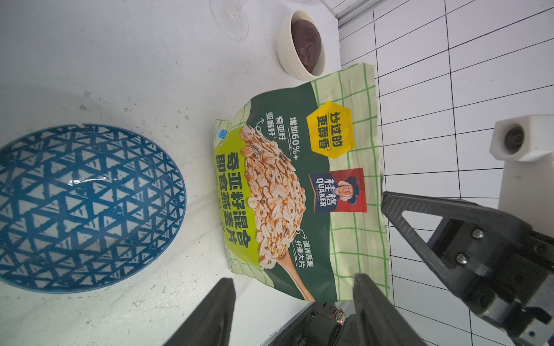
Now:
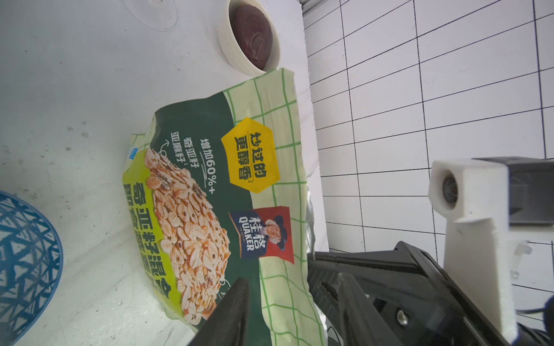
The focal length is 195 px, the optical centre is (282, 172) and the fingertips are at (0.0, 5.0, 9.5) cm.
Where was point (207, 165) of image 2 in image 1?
[292, 138]
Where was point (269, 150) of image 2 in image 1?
[347, 124]
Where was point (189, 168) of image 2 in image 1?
[277, 140]
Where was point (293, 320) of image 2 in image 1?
[357, 264]
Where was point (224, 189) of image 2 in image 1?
[305, 157]
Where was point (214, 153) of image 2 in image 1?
[299, 128]
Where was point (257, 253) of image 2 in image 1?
[329, 209]
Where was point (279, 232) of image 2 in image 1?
[352, 189]
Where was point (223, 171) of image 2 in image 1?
[306, 142]
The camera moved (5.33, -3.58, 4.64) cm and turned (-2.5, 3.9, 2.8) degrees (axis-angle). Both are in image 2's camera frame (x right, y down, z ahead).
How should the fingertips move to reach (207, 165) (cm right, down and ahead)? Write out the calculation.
Same point in image 1: (292, 138)
Lens distortion: small
Without the rotation = (292, 138) rotated by (2.5, -3.9, -2.8) degrees = (277, 129)
Shift in x = 277 - 207 = 70 px
Pixels from centre = 277 - 282 = -5 px
Depth = (focal length · move right - pixels from centre · move ahead) / shift = (195 · 5.33 - (-5) · 4.64) / 70 = (1039.35 - (-23.2)) / 70 = 1062.55 / 70 = 15.2 cm
Right of the camera = (x - centre x) · depth / focal length = (207 - 282) · 15.2 / 195 = -5.8 cm
Down from the camera = (y - centre y) · depth / focal length = (165 - 172) · 15.2 / 195 = -0.5 cm
From the fingertips = (right, down, depth) - fingertips = (-5.8, -0.5, 15.2) - (0.0, 5.0, 9.5) = (-5.8, -5.5, 5.7) cm
Between the fingers? no
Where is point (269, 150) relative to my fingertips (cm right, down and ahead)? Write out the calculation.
Same point in image 1: (347, 124)
Lens distortion: small
Without the rotation = (347, 124) rotated by (2.5, -3.9, -2.8) degrees = (331, 113)
Shift in x = 331 - 269 = 62 px
Pixels from centre = 331 - 282 = 49 px
Depth = (focal length · move right - pixels from centre · move ahead) / shift = (195 · 5.33 - 49 · 4.64) / 62 = (1039.35 - 227.36) / 62 = 811.99 / 62 = 13.1 cm
Right of the camera = (x - centre x) · depth / focal length = (269 - 282) · 13.1 / 195 = -0.9 cm
Down from the camera = (y - centre y) · depth / focal length = (150 - 172) · 13.1 / 195 = -1.5 cm
From the fingertips = (right, down, depth) - fingertips = (-0.9, -1.5, 13.1) - (0.0, 5.0, 9.5) = (-0.9, -6.5, 3.6) cm
Between the fingers? no
